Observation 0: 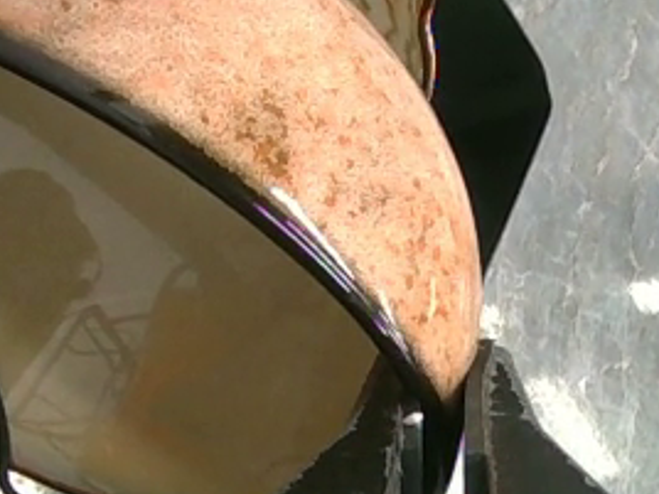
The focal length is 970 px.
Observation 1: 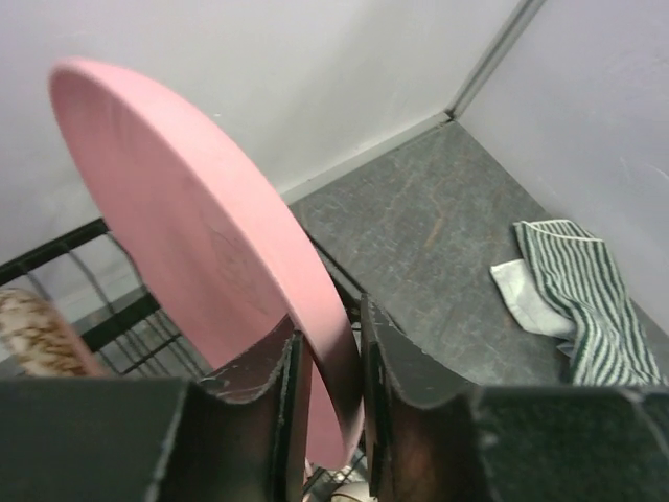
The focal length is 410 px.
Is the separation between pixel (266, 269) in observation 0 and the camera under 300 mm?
yes
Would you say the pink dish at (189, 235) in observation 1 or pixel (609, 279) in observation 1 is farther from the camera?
Pixel (609, 279) in observation 1 is deeper.
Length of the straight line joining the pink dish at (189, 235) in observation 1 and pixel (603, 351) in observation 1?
Roughly 616 mm in a straight line.
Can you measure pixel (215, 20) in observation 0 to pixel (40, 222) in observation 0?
90 mm or so.
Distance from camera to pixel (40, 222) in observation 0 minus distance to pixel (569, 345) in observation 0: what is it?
Approximately -218 mm.
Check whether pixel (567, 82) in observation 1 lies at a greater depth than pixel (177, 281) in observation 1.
yes
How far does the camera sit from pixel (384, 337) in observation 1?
Pixel (384, 337) in observation 1 sits about 101 mm away.
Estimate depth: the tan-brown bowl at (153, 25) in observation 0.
Approximately 98 mm.
